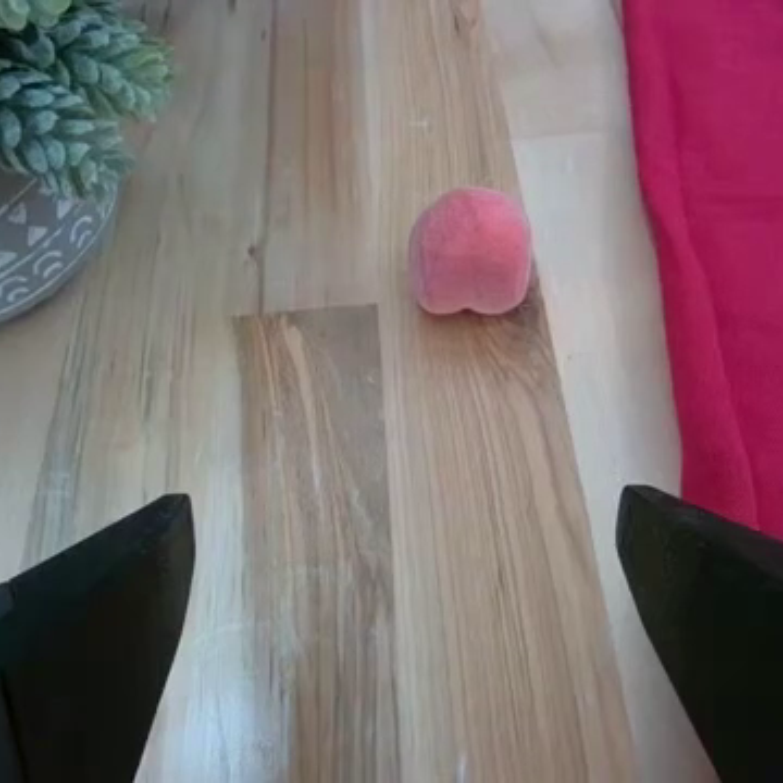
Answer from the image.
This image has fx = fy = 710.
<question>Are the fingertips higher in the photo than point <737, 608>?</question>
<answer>Yes.</answer>
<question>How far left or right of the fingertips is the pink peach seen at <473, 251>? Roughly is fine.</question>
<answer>About 2 cm right, I think.</answer>
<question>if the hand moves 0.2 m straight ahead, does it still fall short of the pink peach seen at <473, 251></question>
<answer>No.</answer>
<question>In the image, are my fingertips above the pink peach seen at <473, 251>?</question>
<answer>No.</answer>
